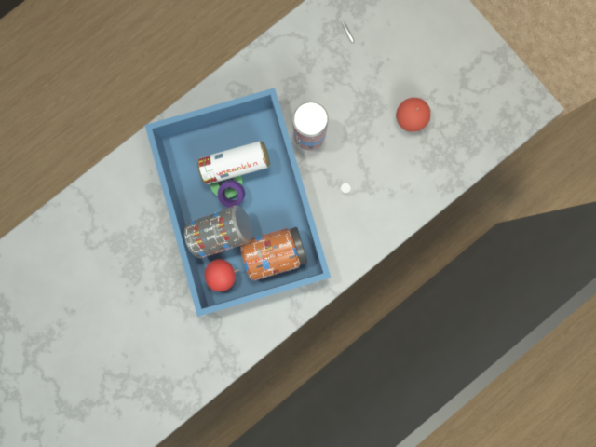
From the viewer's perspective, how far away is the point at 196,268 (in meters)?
1.04

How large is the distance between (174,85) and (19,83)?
22.40 inches

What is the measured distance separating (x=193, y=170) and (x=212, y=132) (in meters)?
0.09

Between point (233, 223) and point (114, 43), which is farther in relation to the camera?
point (114, 43)

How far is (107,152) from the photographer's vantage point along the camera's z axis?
189.8 centimetres

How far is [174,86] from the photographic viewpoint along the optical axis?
6.291ft

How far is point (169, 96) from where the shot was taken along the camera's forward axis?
1.91 metres

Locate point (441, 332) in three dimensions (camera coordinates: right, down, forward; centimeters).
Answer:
(33.1, 25.1, 120.7)

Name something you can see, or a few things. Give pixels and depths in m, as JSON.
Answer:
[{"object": "can", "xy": [234, 162], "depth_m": 0.998}]

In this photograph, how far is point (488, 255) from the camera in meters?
1.54

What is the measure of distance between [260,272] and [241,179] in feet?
0.64

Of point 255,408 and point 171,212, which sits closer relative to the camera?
point 171,212

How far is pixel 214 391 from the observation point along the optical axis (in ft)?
3.42

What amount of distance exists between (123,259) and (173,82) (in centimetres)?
104.3

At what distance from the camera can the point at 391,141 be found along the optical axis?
108.1 cm

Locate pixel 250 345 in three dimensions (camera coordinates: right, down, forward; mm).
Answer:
(-94, 243, 1048)

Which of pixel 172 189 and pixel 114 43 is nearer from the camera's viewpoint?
pixel 172 189

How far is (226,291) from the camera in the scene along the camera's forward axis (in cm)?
105.4
